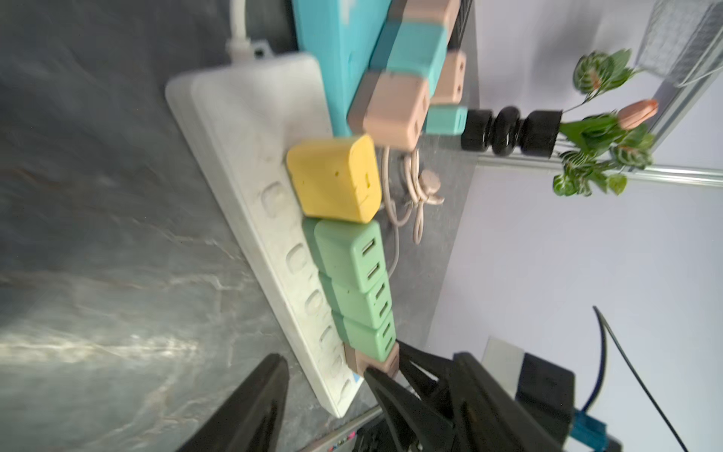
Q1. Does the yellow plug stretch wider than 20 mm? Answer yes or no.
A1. Yes

